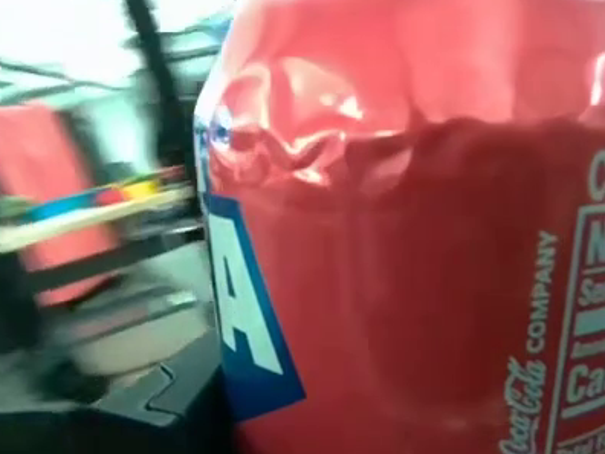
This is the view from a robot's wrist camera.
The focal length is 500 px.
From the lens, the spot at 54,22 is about 3.578m away.
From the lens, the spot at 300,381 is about 0.065m away.
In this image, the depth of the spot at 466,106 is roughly 0.053m.
